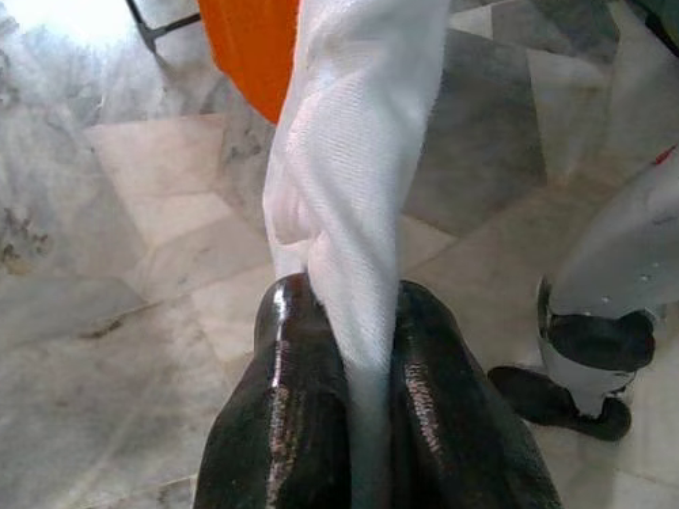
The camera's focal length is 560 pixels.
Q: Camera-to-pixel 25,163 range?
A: About 114.8 cm from the camera.
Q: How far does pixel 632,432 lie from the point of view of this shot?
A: The depth is 73.4 cm.
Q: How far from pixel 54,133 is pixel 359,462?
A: I get 131.1 cm.
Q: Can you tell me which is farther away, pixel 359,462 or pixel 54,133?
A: It's pixel 54,133.
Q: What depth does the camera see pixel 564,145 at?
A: 100.1 cm, roughly.
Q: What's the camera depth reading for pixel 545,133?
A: I'd say 101.8 cm.
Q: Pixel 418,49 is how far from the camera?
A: 8.8 cm from the camera.
